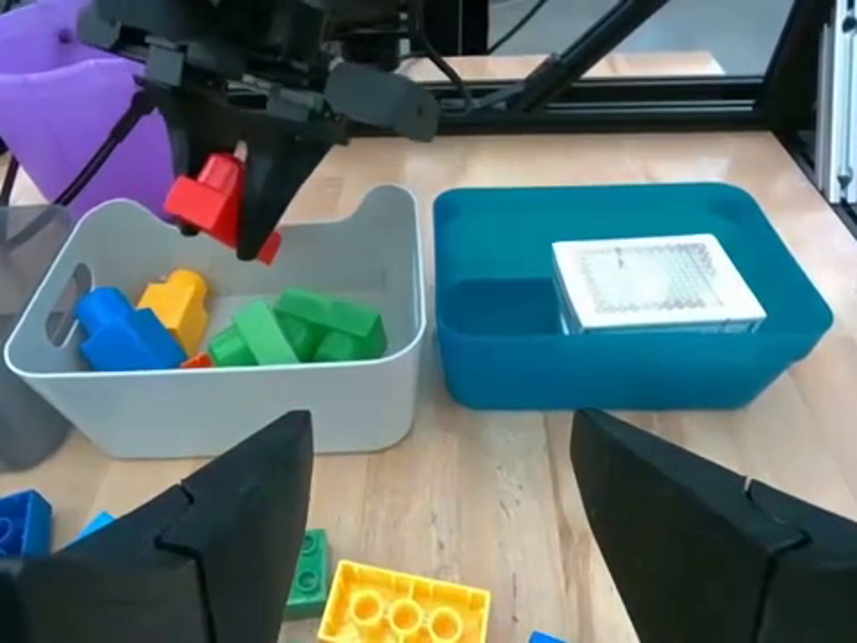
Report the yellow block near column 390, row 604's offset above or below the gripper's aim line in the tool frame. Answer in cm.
13.2 down
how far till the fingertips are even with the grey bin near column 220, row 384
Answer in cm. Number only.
13.4
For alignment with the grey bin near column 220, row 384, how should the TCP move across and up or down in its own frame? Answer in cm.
8.3 left, 5.5 down
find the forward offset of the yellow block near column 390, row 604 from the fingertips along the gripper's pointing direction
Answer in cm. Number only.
8.7
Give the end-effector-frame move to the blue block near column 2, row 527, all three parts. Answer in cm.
19.1 left, 12.6 down, 12.4 forward
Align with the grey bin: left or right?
left
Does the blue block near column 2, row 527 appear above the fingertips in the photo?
no
